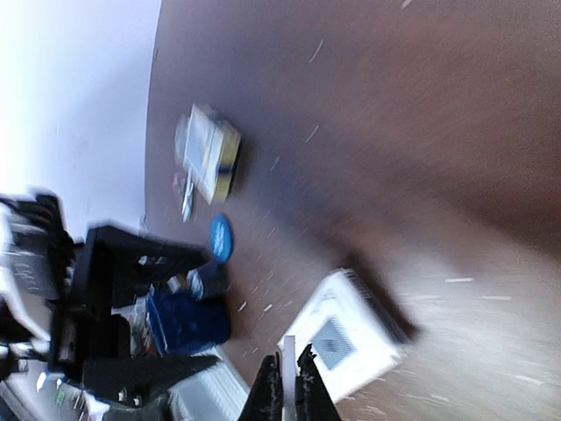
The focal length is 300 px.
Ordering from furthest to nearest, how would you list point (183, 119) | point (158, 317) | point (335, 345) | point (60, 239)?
point (183, 119) → point (158, 317) → point (335, 345) → point (60, 239)

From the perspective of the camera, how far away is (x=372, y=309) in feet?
0.539

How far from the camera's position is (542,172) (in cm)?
9.3

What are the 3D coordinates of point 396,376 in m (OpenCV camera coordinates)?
(0.071, 0.107, 0.160)

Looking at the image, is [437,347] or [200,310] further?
[200,310]

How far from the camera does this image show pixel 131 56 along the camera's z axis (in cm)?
53.6

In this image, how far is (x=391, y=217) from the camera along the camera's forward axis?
0.521 feet

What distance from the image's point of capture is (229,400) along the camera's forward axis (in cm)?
36.9

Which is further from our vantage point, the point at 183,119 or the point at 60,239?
the point at 183,119

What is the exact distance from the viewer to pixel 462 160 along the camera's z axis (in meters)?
0.123

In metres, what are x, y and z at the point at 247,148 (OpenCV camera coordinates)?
(-0.034, -0.054, 0.266)

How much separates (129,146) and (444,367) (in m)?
0.706

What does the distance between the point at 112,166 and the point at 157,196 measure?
0.196 m

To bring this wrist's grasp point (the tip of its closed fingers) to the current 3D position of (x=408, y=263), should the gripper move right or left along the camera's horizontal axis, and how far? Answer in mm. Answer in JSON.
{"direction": "right", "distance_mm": 66}

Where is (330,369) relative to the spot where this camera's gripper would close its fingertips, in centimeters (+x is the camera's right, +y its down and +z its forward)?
(2.9, 5.4, 8.8)

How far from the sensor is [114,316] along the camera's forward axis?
0.601 ft

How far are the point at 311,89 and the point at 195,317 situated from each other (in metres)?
0.273

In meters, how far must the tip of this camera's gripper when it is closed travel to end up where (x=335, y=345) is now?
0.093

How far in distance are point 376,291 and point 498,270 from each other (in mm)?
76

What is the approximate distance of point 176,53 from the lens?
0.414m

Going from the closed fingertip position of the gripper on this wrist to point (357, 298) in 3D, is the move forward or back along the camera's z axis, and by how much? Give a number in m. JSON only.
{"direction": "forward", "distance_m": 0.070}

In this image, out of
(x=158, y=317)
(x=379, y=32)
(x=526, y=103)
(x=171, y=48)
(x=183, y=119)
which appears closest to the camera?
(x=526, y=103)

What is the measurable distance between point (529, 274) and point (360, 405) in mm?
155

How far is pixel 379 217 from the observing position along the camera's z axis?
0.541 feet

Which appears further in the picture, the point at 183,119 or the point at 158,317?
the point at 183,119

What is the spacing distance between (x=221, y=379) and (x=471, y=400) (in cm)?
35.5

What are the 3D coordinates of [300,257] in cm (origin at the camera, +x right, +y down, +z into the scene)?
(1.2, 3.7, 22.4)
